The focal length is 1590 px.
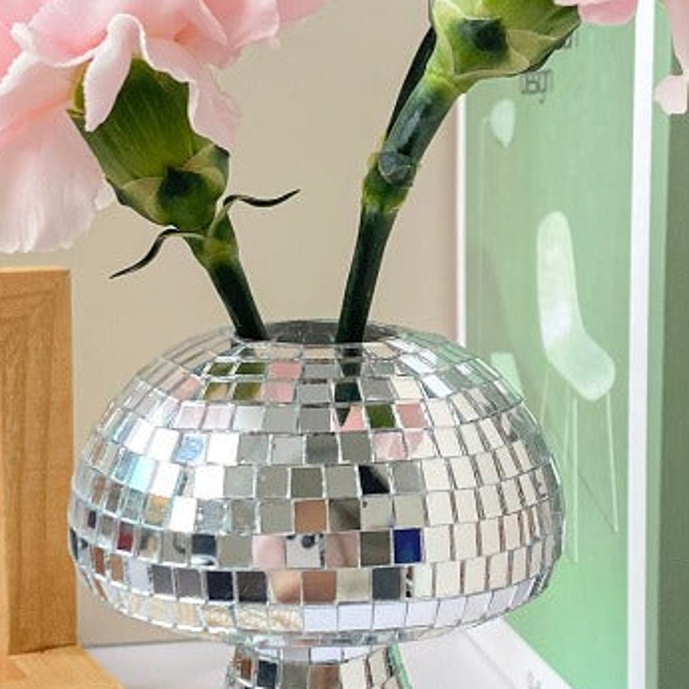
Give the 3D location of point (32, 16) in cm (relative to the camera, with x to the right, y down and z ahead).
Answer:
(-8, -9, 43)

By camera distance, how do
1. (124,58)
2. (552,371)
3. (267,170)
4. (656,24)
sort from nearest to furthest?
(124,58) < (656,24) < (552,371) < (267,170)

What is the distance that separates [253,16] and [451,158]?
17.0 inches

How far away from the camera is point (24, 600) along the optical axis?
745 millimetres

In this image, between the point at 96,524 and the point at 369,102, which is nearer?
the point at 96,524

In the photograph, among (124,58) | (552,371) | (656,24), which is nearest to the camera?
(124,58)

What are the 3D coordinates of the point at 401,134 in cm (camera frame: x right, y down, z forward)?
(2, -6, 46)

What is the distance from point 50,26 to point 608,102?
0.93 feet

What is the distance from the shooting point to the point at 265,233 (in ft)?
2.80

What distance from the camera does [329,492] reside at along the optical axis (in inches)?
17.6

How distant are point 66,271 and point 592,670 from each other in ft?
0.96

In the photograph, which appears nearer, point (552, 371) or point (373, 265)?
point (373, 265)

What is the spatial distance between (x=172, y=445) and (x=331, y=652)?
8 cm

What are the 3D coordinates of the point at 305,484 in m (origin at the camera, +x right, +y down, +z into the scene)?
(-0.01, 0.04, 0.45)

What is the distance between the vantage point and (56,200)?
0.46m

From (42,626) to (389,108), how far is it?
33cm

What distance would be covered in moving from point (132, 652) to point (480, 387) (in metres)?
0.42

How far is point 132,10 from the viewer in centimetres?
43

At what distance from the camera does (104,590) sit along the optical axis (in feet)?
1.58

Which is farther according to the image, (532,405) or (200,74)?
(532,405)

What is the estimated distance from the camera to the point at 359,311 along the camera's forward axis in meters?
0.49

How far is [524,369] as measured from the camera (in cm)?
76

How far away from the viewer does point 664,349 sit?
595 millimetres
